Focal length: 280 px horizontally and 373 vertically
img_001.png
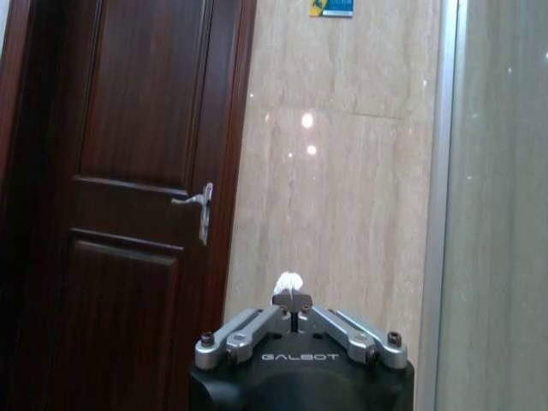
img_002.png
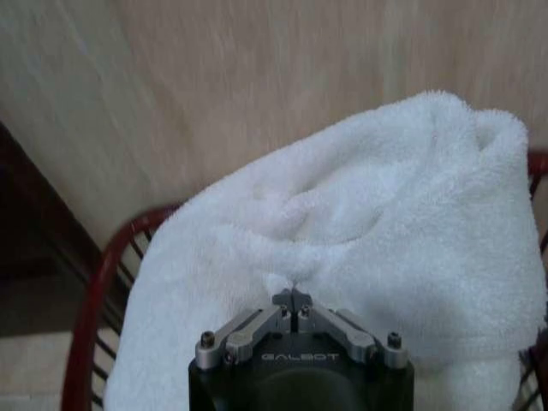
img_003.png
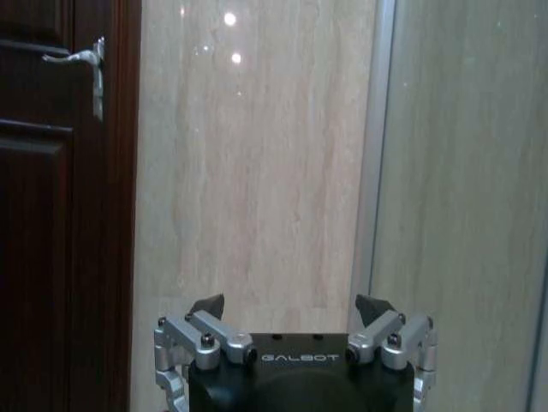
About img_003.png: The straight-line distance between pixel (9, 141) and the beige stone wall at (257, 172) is 58.9 cm.
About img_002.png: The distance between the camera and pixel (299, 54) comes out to 21.0 cm.
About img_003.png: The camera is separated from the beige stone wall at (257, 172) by 61.8 cm.
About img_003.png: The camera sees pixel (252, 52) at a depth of 60.0 cm.
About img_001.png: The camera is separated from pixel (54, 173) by 96.1 cm.
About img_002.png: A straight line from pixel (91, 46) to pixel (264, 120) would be 14.4 cm long.
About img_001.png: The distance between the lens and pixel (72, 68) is 98.9 cm.
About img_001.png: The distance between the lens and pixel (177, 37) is 95.0 cm.
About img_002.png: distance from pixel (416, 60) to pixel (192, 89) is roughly 17.7 cm
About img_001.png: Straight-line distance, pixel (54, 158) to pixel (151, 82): 40.3 cm.
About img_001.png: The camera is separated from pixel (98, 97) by 96.9 cm.
